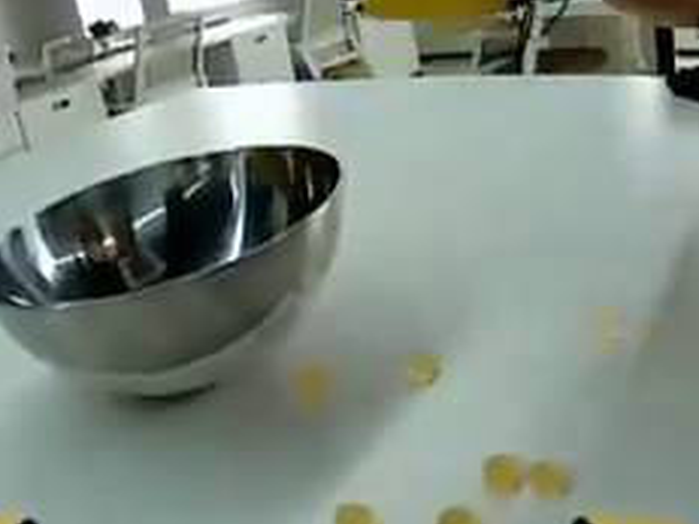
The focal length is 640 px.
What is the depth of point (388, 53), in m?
4.481
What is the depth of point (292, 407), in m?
0.295
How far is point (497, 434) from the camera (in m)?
0.248
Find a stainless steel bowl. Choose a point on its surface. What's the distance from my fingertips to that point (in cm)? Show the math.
Where the fingertips would meet: at (295, 468), depth ≈ 12.4 cm
Stainless steel bowl: at (128, 255), depth ≈ 36.6 cm
Ahead = object depth − fingertip depth = 36.6 − 12.4 = 24.2 cm
Right of the fingertips ≈ -10.3 cm
Down from the fingertips ≈ -3.0 cm
Straight-line distance = √(ahead² + right² + down²) = √(24.2² + (-10.3)² + (-3.0)²) = 26.5 cm
